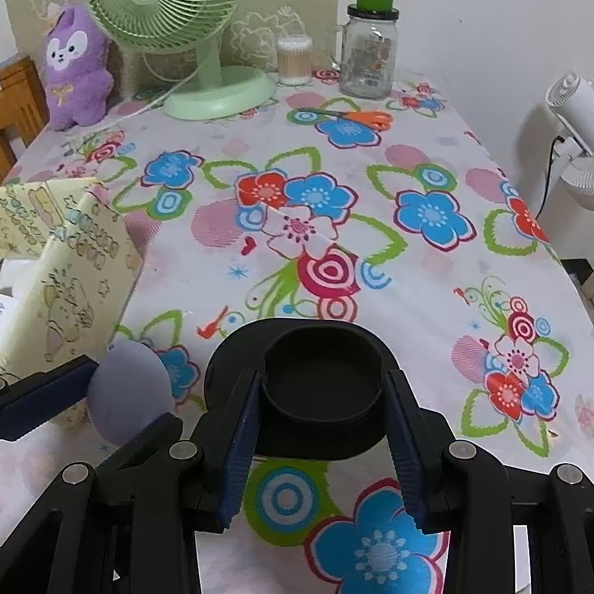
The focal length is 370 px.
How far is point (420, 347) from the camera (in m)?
0.251
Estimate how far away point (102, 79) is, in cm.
43.1
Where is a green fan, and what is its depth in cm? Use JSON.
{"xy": [141, 0], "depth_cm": 26.8}
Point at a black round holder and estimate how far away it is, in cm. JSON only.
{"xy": [323, 370], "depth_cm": 12.3}
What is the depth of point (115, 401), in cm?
12.3
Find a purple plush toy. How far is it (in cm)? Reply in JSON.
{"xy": [78, 78], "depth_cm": 40.4}
